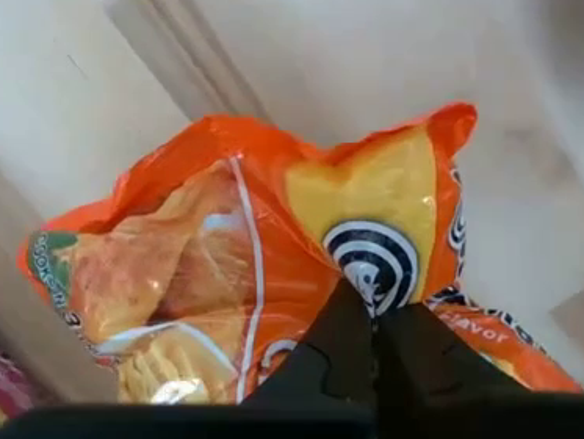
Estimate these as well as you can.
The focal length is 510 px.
- how far away is the orange packet near (273, 243) from pixel (415, 179)
Round it.
- 0.03 meters
- Does the gap between the lens and the orange packet near (273, 243) exceed 0.06 meters?
- yes
- please estimate depth for pixel (387, 46)
Round it.
- 0.14 meters
- quick q: pixel (415, 179) farther from cam than pixel (144, 47)?
- no
- what is distance of pixel (226, 226) to the camera
Round it.
- 0.11 meters
- Pixel (202, 228) — depth? Round it.
- 0.11 meters
- Estimate the real-world distance between pixel (387, 46) and pixel (144, 47). Round it.
- 0.07 meters
